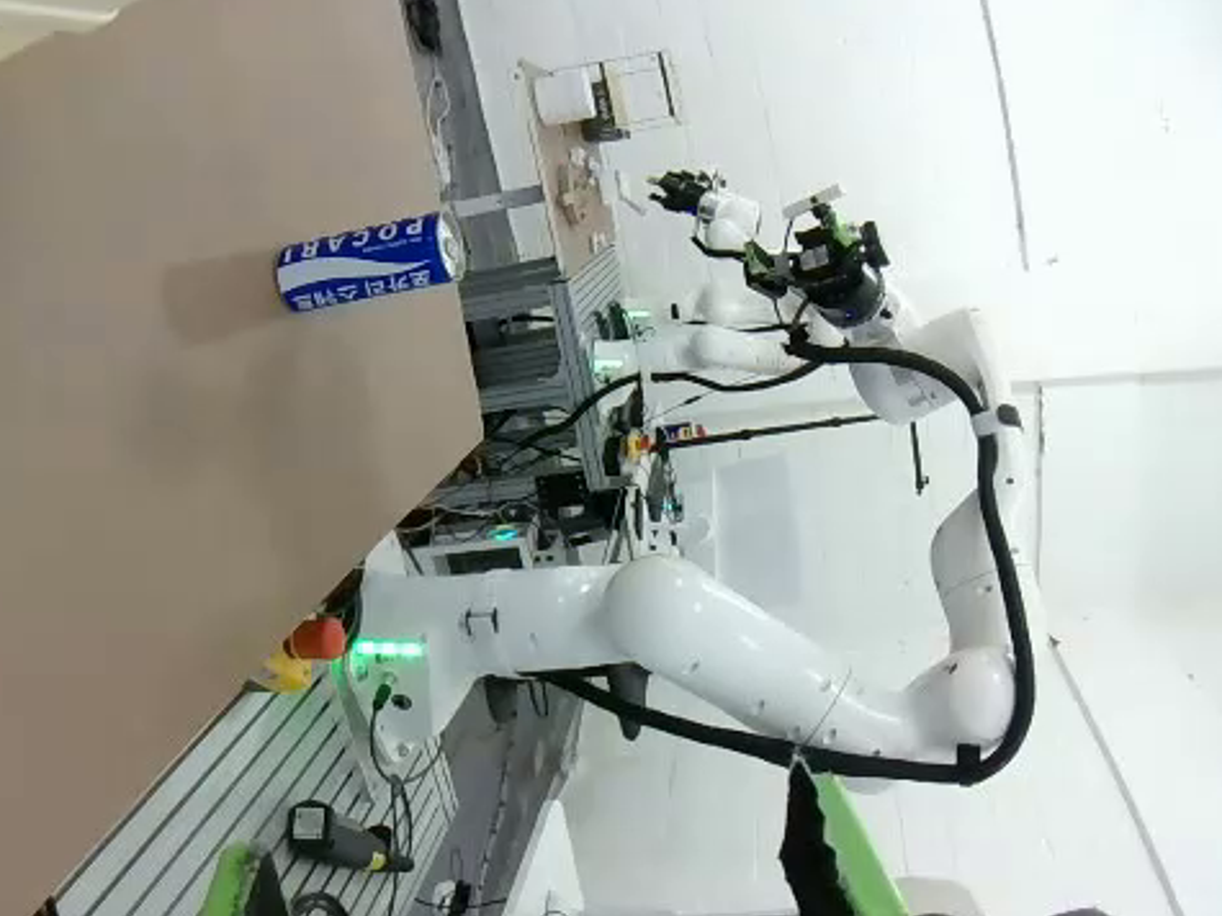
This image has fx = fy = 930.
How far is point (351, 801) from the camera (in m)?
0.985
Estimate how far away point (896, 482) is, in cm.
371.1
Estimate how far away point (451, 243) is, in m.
0.647
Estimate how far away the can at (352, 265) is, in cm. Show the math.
Physical size ≈ 13.7 cm
Endpoints: (277, 281), (461, 243)
Size in pixels = √((461 − 277)² + (281 − 243)²) = 188 px
Distance = focal length × physical size ÷ size in pixels = 930 × 13.7 ÷ 188 = 67.8 cm
